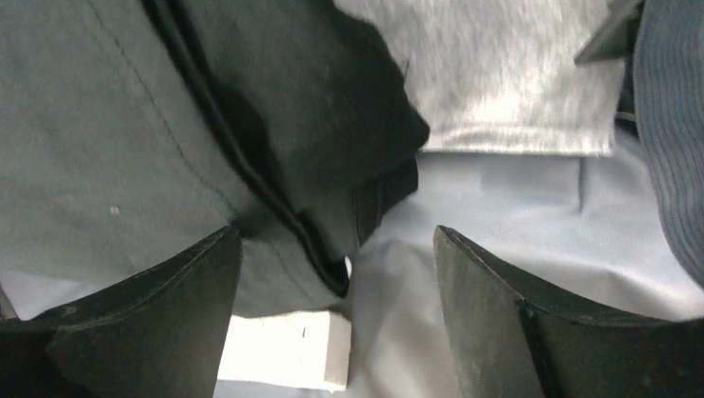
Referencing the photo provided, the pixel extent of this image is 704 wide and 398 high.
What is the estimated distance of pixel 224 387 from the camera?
0.750ft

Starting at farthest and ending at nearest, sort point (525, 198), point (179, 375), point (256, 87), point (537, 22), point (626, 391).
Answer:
1. point (525, 198)
2. point (537, 22)
3. point (256, 87)
4. point (179, 375)
5. point (626, 391)

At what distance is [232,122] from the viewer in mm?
128

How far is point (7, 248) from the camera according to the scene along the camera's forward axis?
0.568 feet

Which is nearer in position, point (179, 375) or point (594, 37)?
point (179, 375)

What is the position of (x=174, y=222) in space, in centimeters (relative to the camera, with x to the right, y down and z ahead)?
(-6.6, 0.9, 14.9)

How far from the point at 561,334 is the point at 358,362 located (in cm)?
15.5

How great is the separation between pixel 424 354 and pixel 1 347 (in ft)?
0.576

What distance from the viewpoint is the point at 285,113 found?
0.413ft

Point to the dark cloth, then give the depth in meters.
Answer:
(318, 123), 0.128 meters

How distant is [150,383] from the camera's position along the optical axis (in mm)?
80

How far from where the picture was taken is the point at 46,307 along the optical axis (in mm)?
261

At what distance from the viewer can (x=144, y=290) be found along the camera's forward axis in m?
0.086

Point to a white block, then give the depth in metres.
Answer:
[285, 347], 0.208 metres

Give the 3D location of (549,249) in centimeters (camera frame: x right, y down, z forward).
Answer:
(8.6, 2.2, 18.2)

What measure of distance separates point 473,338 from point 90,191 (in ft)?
0.457

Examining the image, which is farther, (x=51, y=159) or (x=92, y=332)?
(x=51, y=159)

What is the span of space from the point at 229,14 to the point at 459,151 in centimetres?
10.2

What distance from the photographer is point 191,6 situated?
0.360 ft
